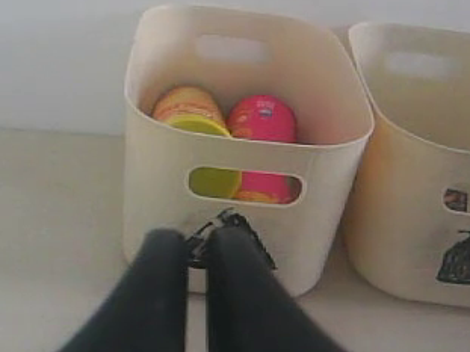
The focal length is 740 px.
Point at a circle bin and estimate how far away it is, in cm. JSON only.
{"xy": [238, 53], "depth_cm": 71.3}
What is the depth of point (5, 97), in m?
0.715
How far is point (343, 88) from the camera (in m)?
0.606
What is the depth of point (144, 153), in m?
0.498
